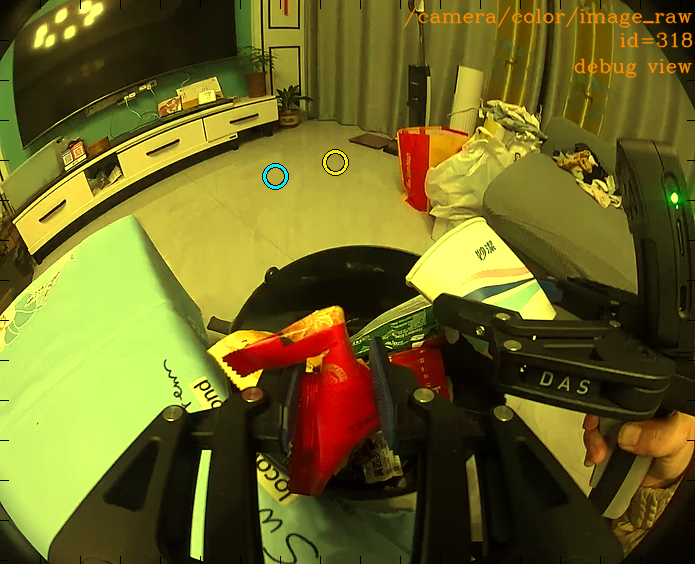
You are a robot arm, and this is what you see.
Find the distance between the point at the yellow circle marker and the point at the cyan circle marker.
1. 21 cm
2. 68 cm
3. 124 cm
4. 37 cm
4. 37 cm
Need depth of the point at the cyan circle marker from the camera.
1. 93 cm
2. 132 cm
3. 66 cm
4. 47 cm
2. 132 cm
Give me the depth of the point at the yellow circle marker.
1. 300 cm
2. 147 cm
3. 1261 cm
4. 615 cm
2. 147 cm
